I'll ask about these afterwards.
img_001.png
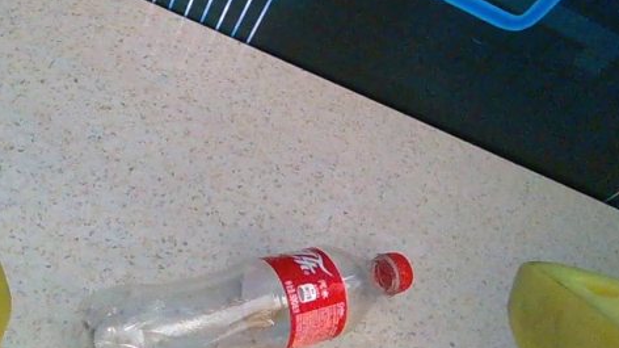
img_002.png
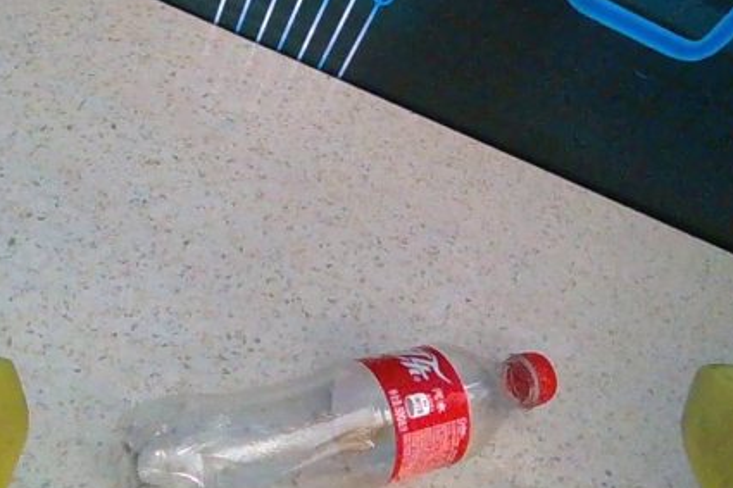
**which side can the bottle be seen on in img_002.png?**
left

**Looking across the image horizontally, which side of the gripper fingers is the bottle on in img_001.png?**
left

